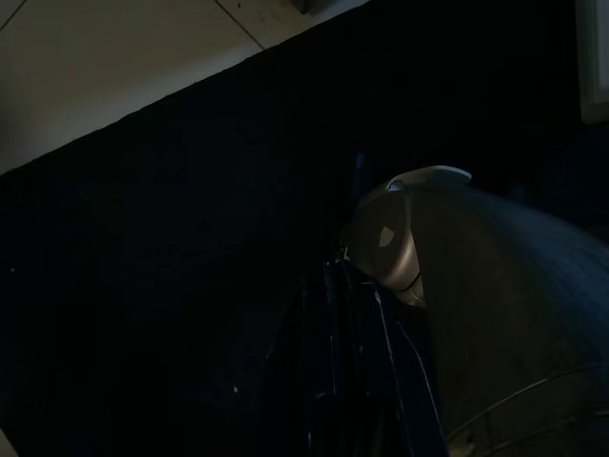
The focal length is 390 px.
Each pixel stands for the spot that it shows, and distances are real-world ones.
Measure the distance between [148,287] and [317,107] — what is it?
0.402 m

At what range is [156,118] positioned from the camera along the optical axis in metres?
0.618

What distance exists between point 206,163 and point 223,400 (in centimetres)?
39.2

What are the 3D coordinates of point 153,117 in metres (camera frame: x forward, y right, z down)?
(0.618, -0.247, -0.174)

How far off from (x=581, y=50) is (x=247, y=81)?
0.560 metres

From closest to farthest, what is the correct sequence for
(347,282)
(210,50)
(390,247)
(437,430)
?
(437,430)
(347,282)
(390,247)
(210,50)

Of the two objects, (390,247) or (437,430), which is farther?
(390,247)

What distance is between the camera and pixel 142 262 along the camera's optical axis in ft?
2.076

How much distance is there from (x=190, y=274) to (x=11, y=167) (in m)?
0.333

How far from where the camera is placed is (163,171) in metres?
0.626

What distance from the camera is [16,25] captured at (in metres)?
0.601

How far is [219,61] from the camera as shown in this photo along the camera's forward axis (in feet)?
2.016

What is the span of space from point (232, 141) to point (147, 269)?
0.824 feet

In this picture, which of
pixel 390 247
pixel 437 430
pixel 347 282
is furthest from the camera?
pixel 390 247

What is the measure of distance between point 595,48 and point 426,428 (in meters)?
0.788

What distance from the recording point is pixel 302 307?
0.087 m

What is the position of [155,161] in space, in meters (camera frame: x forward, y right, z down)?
(0.624, -0.246, -0.105)

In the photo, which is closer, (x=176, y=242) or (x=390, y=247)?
(x=390, y=247)

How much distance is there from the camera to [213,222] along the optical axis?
2.068ft

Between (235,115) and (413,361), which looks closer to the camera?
(413,361)

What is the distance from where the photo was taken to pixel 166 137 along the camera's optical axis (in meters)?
0.620

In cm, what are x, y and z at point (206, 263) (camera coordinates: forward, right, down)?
(63.4, -16.7, 6.0)

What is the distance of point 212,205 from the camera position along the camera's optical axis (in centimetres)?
62.9
